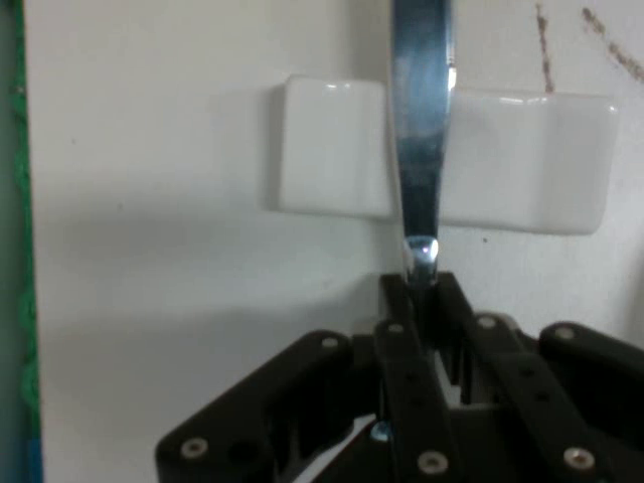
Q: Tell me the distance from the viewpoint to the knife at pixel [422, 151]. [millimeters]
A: I'd estimate 186 mm.
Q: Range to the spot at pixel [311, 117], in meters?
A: Its depth is about 0.188 m.
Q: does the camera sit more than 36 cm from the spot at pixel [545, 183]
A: no
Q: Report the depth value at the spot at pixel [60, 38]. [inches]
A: About 8.3 in.
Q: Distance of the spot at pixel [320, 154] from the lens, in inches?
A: Estimated at 7.5 in.
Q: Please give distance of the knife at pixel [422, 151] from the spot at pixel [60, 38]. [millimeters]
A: roughly 129 mm
